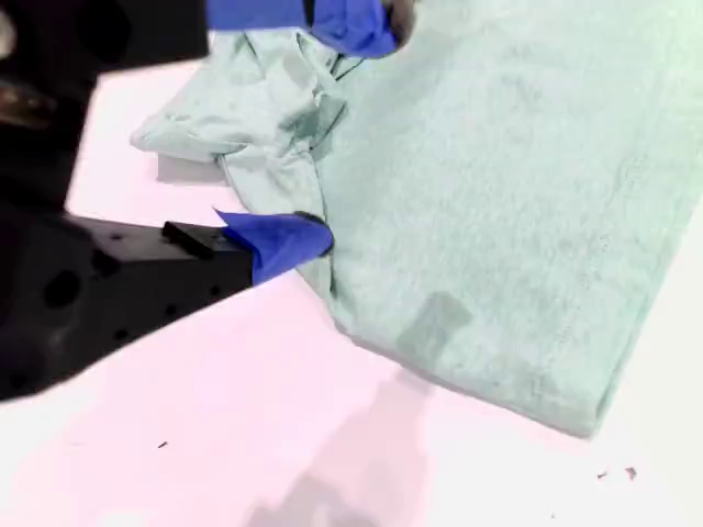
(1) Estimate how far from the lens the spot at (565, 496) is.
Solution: That's 11.3cm.
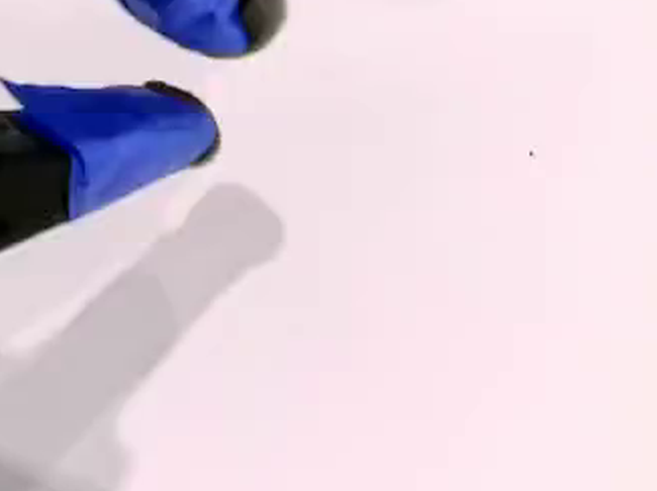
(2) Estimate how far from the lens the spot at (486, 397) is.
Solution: That's 11.1cm.
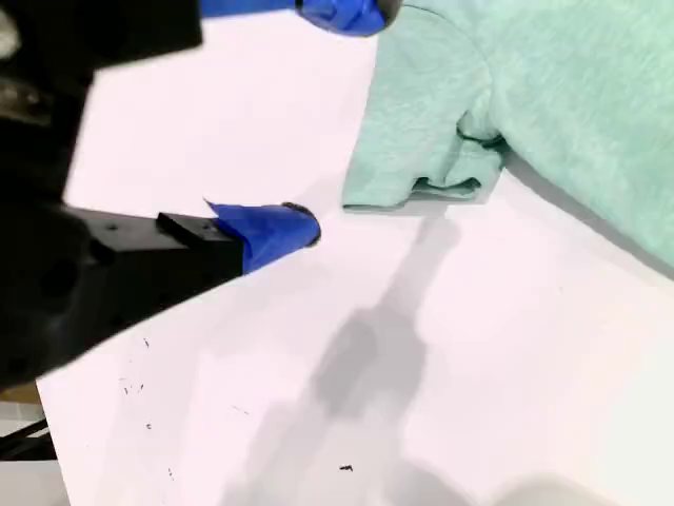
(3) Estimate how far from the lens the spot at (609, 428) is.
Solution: That's 9.9cm.
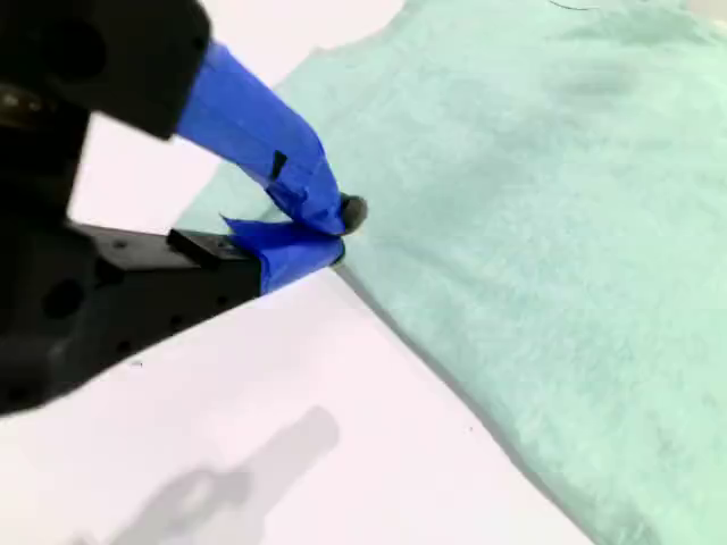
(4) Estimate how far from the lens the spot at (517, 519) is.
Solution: That's 12.9cm.
